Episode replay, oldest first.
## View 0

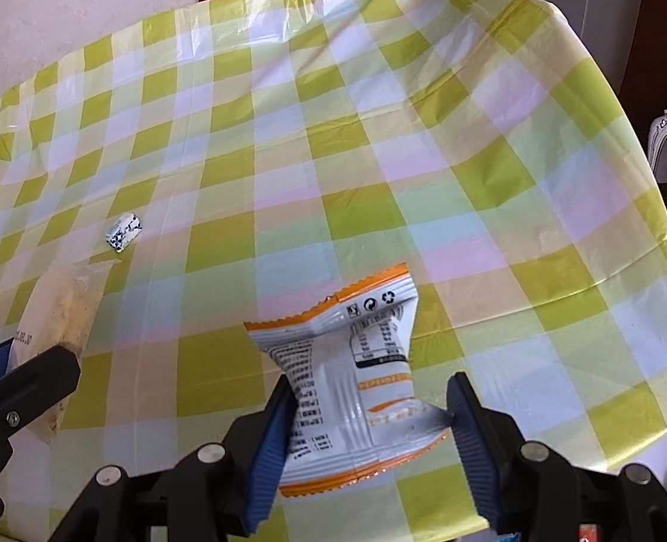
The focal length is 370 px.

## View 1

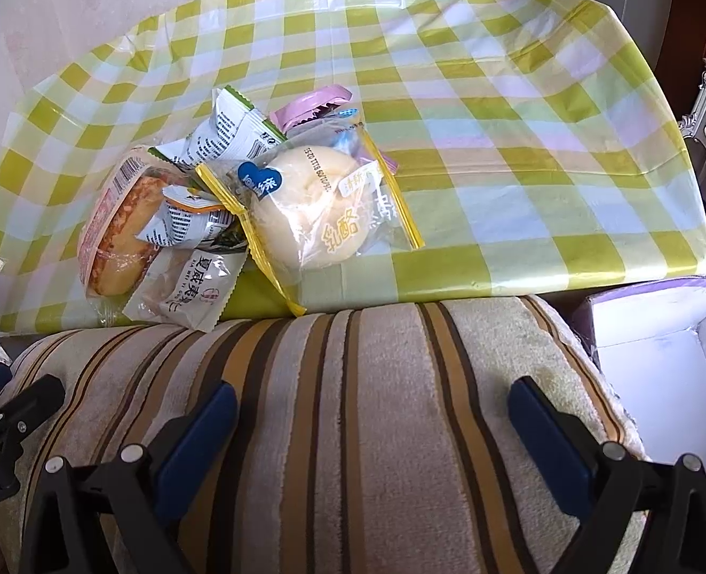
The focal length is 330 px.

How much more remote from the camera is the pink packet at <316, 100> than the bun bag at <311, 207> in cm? 13.5 cm
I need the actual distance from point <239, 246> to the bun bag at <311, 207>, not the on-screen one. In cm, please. 6.5 cm
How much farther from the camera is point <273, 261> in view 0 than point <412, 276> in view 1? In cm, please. 6.8 cm
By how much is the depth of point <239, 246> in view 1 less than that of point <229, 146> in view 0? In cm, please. 18.4 cm
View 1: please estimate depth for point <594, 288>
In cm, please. 18.6 cm
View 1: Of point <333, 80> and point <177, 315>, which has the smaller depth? Point <177, 315>
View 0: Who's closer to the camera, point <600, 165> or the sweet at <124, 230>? Point <600, 165>
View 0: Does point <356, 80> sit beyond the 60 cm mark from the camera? No
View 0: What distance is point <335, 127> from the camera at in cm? 35.5 cm
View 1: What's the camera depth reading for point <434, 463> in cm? 8.3 cm
